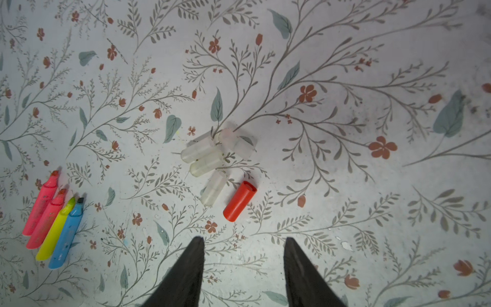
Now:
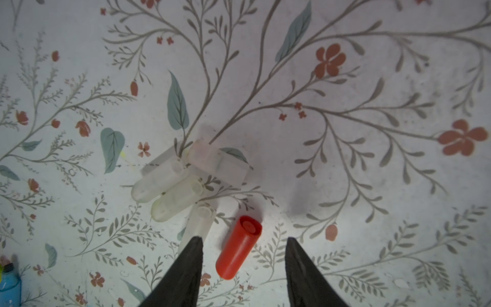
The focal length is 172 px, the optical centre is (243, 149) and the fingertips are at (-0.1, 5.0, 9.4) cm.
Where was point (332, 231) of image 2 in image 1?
[302, 200]
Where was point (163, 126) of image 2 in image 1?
[206, 118]
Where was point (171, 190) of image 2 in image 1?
[203, 158]
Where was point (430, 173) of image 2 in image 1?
[364, 168]
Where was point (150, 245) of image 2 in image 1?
[180, 197]
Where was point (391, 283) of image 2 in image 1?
[339, 244]
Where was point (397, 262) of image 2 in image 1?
[344, 229]
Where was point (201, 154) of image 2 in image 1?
[227, 137]
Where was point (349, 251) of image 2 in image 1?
[312, 216]
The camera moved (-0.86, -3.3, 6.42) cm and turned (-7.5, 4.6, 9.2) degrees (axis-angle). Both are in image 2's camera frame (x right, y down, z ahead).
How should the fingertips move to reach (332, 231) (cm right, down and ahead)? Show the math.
In image 1: (302, 200)
Lens distortion: small
With the camera's turn undone = (302, 200) rotated by (7.5, -4.6, -9.2) degrees = (291, 167)
Disparity in y = 167 − 231 = -64 px
Pixels from centre = 167 − 149 = 18 px
Depth = (focal length × move down − pixels from centre × move ahead) / disparity = (172 × (-3.3) − 18 × 6.42) / (-64) = (-567.6 − 115.56) / (-64) = -683.16 / (-64) = 10.7 cm
Right of the camera ≈ 5.6 cm
Down from the camera ≈ 4.8 cm
Offset = (right, down, depth) − fingertips = (5.6, 4.8, 10.7) − (-0.1, 5.0, 9.4) = (5.7, -0.2, 1.3) cm
Would the fingertips close on that exact spot? no
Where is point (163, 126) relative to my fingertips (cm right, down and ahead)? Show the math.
In image 1: (206, 118)
Lens distortion: small, but non-square pixels can throw off triangulation
Depth ≈ 11.3 cm
Right of the camera = (x − centre x) × depth / focal length = (163 − 243) × 11.3 / 172 = -5.3 cm
Down from the camera = (y − centre y) × depth / focal length = (126 − 149) × 11.3 / 172 = -1.5 cm
Offset = (right, down, depth) − fingertips = (-5.3, -1.5, 11.3) − (-0.1, 5.0, 9.4) = (-5.2, -6.5, 1.9) cm
Would the fingertips close on that exact spot? no
